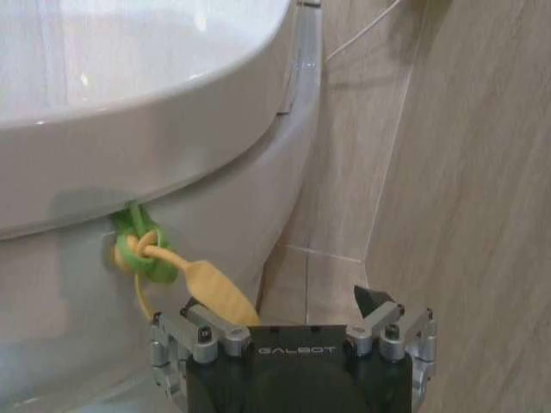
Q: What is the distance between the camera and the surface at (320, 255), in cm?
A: 80.9 cm or so.
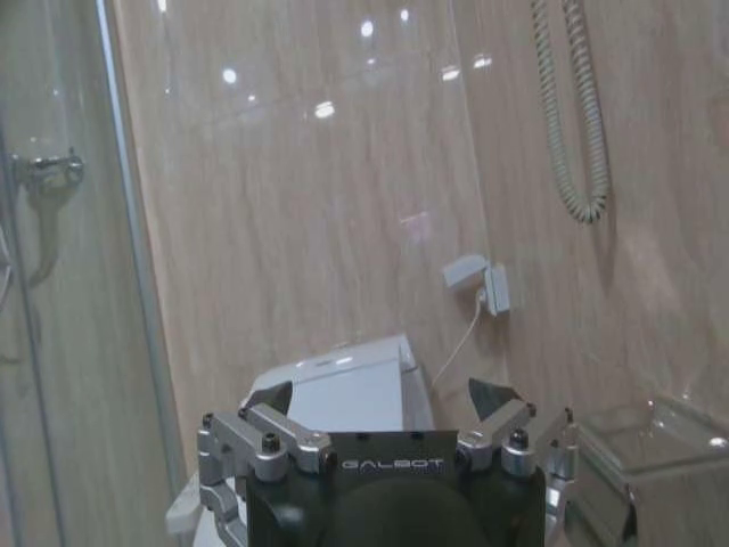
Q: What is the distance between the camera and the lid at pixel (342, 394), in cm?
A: 76.6 cm or so.
